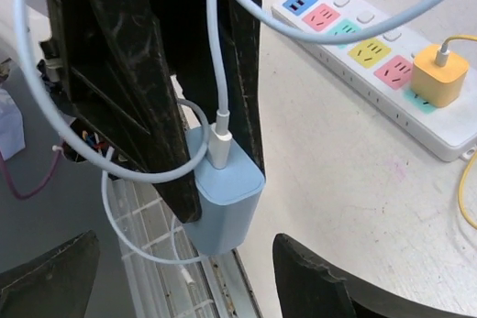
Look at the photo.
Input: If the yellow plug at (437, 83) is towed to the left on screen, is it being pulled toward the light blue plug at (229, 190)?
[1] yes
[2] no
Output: 1
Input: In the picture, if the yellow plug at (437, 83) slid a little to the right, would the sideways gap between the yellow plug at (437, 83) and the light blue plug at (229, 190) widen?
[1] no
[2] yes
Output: 2
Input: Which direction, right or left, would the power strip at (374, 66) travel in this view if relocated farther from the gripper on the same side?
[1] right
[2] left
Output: 1
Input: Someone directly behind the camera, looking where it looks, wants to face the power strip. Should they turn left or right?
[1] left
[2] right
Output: 2
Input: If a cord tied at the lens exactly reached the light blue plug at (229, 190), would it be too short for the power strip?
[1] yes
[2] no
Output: 1
